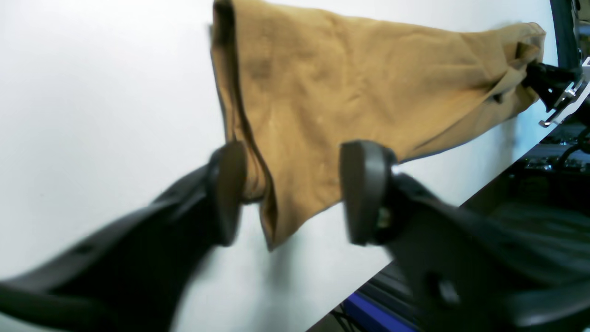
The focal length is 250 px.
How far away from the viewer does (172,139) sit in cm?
13.0

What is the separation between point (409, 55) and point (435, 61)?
45 mm

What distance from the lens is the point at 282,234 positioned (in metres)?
0.170

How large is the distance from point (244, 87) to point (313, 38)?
0.217ft

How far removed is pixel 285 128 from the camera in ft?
0.563

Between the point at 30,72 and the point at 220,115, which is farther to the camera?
the point at 220,115

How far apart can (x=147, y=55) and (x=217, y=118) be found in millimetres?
44

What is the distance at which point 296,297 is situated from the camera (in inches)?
7.45

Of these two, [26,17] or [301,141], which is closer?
[26,17]

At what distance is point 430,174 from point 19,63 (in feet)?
1.079

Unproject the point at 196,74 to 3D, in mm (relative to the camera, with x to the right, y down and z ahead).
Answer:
(-55, -51, 134)

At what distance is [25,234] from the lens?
0.334 ft

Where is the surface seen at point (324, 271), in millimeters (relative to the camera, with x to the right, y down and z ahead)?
(20, 84, 204)

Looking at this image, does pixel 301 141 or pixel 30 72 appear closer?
pixel 30 72

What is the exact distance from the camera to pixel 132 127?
0.393 feet

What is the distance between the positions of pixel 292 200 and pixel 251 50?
0.322ft

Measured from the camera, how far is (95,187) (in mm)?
114

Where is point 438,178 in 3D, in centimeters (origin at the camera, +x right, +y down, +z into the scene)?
(16.6, 1.2, 30.0)

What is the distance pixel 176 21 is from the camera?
0.127 meters

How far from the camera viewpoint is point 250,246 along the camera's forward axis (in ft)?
0.535

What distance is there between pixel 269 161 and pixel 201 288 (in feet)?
0.281
